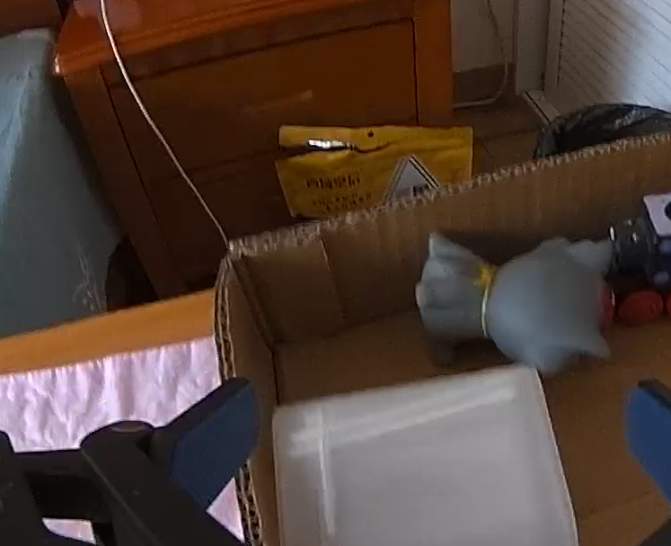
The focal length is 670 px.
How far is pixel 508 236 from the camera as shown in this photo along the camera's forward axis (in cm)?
27.0

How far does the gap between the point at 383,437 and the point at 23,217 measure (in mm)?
532

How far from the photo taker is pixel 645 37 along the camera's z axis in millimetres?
910

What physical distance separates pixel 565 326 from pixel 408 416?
0.223 feet

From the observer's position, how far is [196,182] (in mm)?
858

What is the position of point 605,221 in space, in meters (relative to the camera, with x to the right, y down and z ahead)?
(0.117, -0.022, 0.273)

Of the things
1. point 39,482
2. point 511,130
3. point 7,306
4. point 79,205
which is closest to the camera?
point 39,482

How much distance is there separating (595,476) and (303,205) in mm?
685

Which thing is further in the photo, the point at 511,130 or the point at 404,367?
the point at 511,130

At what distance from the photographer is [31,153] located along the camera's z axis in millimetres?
655

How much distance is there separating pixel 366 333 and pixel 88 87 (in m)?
0.585

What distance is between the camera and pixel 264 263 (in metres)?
0.253

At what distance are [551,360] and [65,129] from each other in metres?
0.703

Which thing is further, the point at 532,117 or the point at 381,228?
the point at 532,117

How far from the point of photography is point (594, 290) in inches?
9.23

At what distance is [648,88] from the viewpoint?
3.085 feet

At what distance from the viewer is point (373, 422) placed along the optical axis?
20.7cm

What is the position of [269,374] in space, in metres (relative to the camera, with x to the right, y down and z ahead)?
(-0.027, 0.040, 0.264)

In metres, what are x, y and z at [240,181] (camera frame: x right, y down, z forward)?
(-0.127, -0.119, 0.873)

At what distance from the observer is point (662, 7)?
836 millimetres

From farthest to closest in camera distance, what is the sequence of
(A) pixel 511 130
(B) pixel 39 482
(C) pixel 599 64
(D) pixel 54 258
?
(A) pixel 511 130 > (C) pixel 599 64 > (D) pixel 54 258 > (B) pixel 39 482

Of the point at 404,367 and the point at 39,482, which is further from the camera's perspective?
the point at 404,367

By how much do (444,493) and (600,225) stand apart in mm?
147
